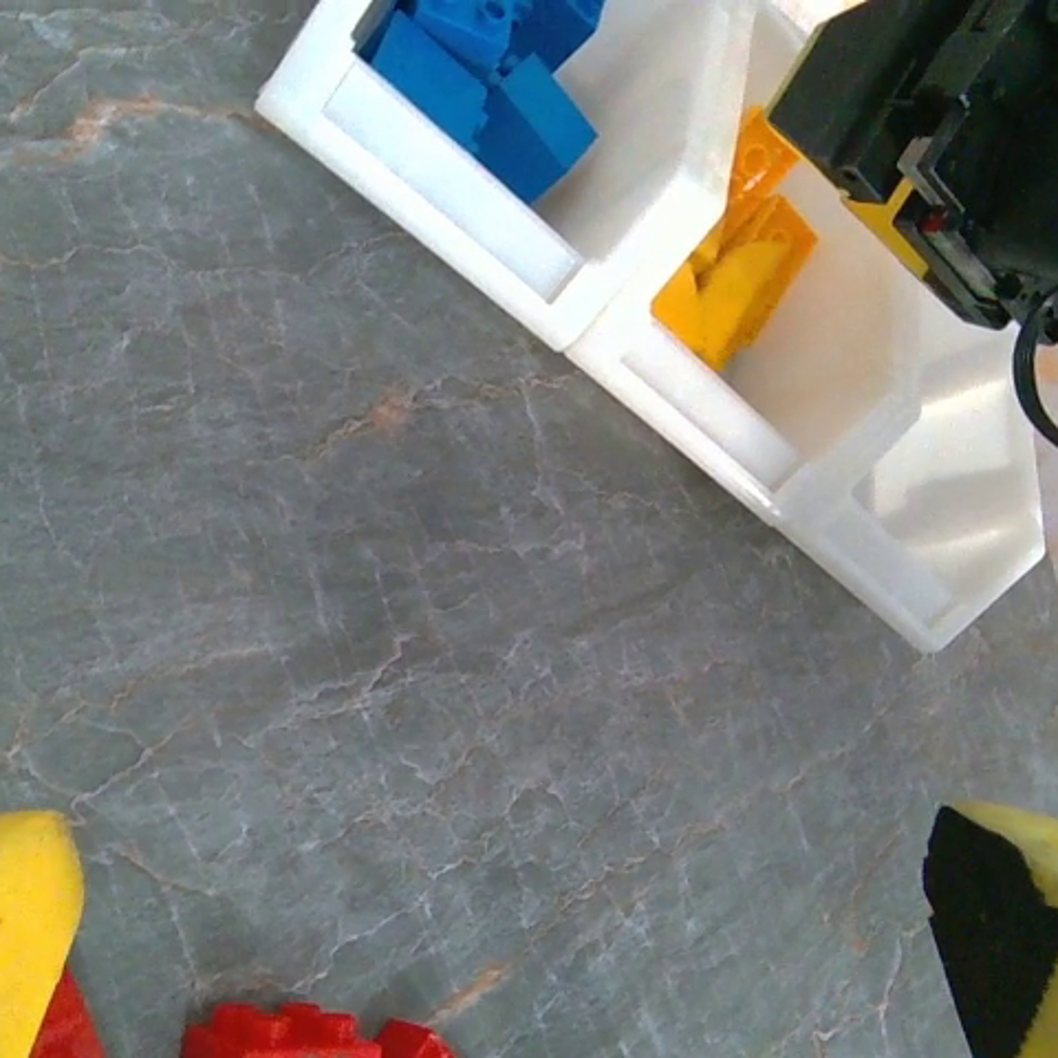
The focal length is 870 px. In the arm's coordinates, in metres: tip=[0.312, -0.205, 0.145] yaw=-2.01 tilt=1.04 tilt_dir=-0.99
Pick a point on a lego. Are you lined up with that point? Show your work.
Lego: pixel (536, 133)
Going straight down, the gripper lands at: (103, 861)
Offset right in the image ≈ 0.100 m
Offset up in the image ≈ 0.239 m
Image right, in the arm's axes = (cos(yaw), sin(yaw)) = (cos(-2.01), sin(-2.01)) = (-0.425, -0.905)
Image up, in the arm's axes = (-sin(yaw), cos(yaw)) = (0.905, -0.425)
Move = offset right × image right + offset up × image up = 0.100 × (-0.425, -0.905) + 0.239 × (0.905, -0.425) = (0.174, -0.192) m
New position = tip + move = (0.312, -0.205) + (0.174, -0.192) = (0.486, -0.397) m
Distance to move = √(0.174² + (-0.192)²) = 0.259 m
Lined up (within 0.02 m)? 0.259 ≥ 0.02, so no
